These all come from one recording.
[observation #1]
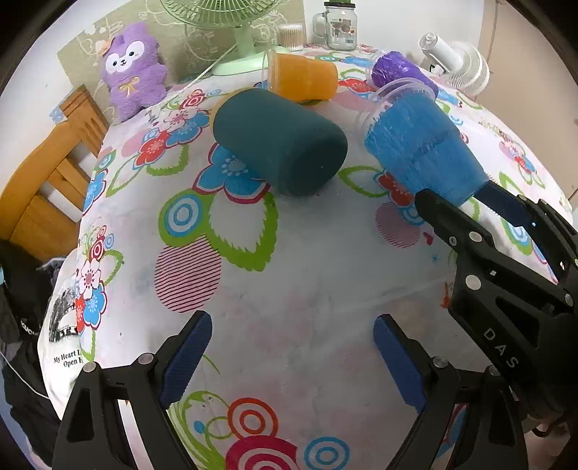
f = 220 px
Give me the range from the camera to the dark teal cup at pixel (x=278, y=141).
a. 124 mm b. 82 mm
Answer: a
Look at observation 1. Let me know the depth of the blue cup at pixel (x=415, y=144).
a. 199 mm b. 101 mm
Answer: b
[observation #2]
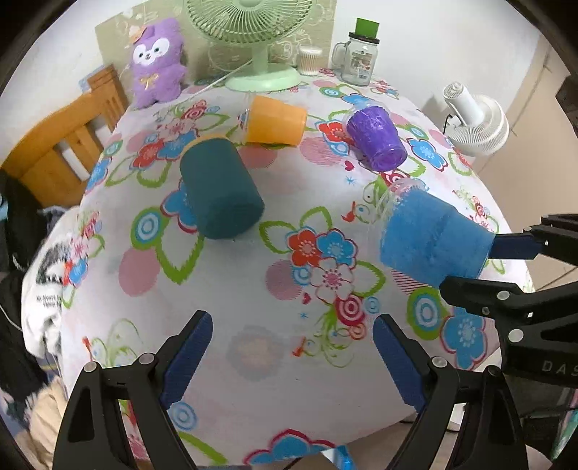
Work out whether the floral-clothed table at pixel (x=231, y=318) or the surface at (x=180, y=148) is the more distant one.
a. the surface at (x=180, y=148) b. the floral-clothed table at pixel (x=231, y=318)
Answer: a
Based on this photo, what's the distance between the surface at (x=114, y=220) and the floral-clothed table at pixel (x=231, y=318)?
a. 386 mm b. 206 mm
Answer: b
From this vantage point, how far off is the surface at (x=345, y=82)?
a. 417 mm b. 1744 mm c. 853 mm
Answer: a
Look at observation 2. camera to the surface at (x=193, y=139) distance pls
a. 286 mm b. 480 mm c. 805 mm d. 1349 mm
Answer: a
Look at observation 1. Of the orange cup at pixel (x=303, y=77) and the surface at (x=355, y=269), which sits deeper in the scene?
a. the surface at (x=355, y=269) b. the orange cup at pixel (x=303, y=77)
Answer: b
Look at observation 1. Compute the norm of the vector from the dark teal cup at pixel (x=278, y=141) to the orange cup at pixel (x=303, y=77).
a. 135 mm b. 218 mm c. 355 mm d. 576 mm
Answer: a
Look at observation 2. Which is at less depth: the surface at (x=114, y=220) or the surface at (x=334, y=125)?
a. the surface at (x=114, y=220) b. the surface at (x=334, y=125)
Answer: a
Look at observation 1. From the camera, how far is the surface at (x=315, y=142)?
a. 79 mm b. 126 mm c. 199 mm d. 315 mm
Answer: b
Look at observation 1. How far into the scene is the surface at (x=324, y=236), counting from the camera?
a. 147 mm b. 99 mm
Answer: a
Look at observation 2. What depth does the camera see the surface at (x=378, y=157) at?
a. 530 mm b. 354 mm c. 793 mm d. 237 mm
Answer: d
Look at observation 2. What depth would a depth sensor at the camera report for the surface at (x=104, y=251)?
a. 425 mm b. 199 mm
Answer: b
